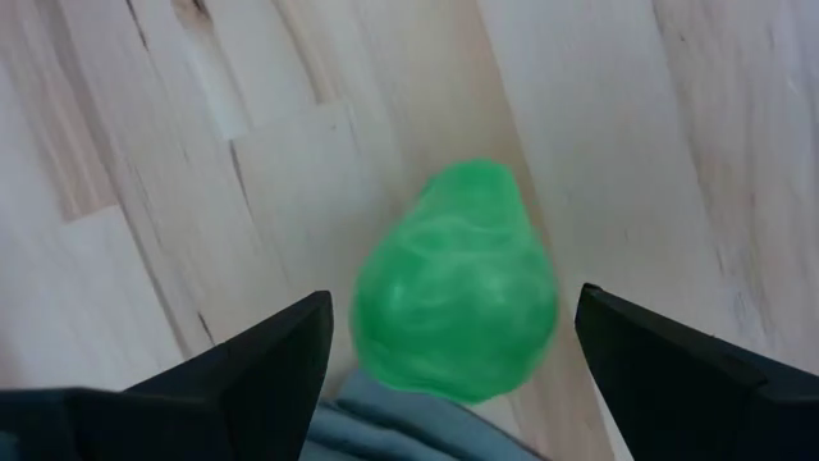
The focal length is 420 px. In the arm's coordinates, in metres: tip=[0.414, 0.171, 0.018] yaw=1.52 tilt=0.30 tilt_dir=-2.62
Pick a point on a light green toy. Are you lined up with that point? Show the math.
Light green toy: pixel (453, 314)
Going straight down, the gripper lands at: (451, 307)
Error right in the picture ≈ 0.002 m
Error up in the picture ≈ 0.005 m
Picture right, in the arm's axes = (cos(yaw), sin(yaw)) = (cos(1.52), sin(1.52)) = (0.051, 0.999)
Picture up, in the arm's axes = (-sin(yaw), cos(yaw)) = (-0.999, 0.051)
Move = error right × picture right + error up × picture up = 0.002 × (0.051, 0.999) + 0.005 × (-0.999, 0.051) = (-0.005, 0.002) m
Target = tip + move = (0.414, 0.171) + (-0.005, 0.002) = (0.409, 0.173) m
Length of the move = √((-0.005)² + 0.002²) = 0.005 m
Lined up (within 0.02 m)? 0.005 < 0.02, so yes
